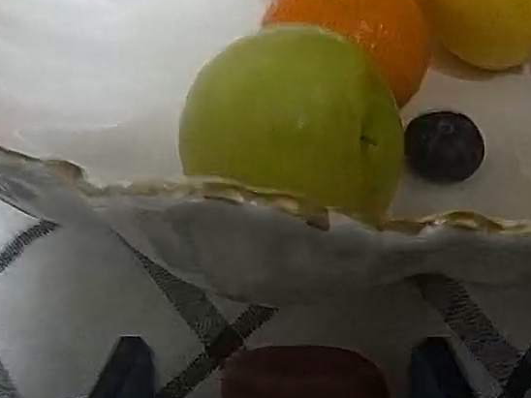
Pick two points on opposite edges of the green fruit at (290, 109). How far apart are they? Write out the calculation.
True span ≈ 4.5 cm
Edges: (192, 86), (402, 136)
Span in pixels = √((402 - 192)² + (136 - 86)²) = 216 px
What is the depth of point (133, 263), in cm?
15.0
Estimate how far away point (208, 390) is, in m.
0.128
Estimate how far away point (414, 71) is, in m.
0.155
